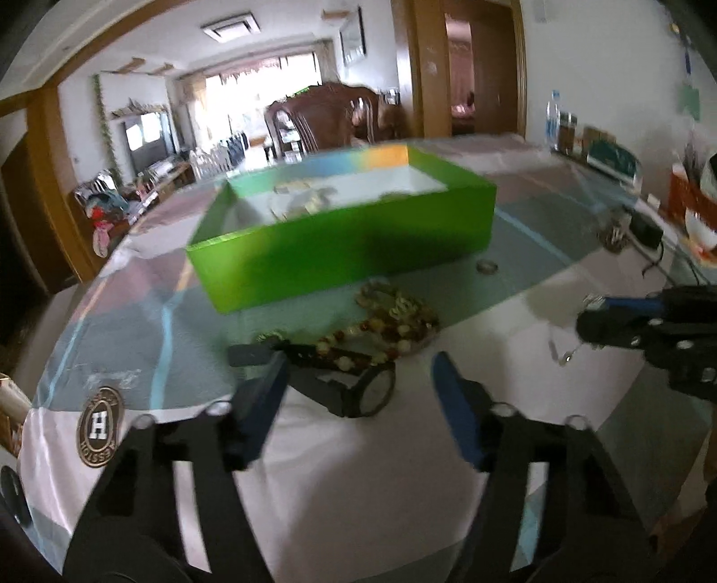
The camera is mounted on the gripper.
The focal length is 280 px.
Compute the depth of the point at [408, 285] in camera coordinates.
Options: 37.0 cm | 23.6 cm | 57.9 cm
23.6 cm
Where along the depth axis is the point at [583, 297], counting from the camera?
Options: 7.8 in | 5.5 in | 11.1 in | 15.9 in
7.8 in
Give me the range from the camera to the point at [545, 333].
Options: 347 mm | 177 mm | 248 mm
177 mm
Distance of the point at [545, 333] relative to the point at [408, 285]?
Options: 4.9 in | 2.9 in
4.9 in
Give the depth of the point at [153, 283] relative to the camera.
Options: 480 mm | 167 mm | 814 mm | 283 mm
283 mm
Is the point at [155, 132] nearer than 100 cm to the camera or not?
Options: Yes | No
No
